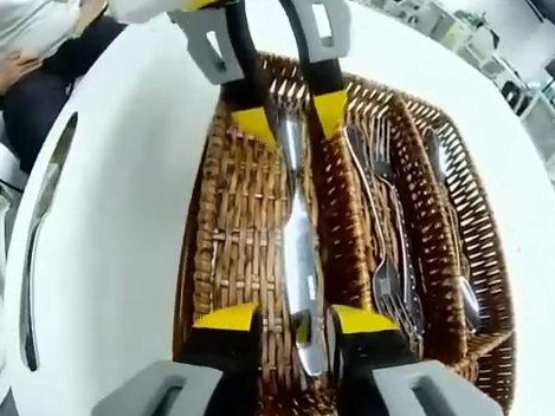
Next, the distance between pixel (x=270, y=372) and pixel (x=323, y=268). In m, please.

0.081 m.

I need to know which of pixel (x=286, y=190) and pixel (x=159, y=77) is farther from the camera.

Pixel (x=159, y=77).

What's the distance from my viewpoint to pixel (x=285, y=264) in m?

0.167 m.

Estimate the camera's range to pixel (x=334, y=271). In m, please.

0.164 m.

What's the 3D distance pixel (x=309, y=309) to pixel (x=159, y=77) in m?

0.265 m.

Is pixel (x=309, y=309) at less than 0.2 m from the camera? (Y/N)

Y.

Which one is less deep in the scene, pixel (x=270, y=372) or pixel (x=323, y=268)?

Pixel (x=270, y=372).

